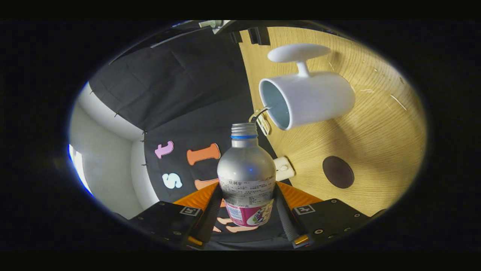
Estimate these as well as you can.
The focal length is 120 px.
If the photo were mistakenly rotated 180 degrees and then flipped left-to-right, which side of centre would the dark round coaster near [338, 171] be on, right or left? Right.
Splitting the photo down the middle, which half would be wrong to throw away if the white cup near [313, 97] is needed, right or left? Right.
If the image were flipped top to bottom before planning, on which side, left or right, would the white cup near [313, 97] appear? Right.
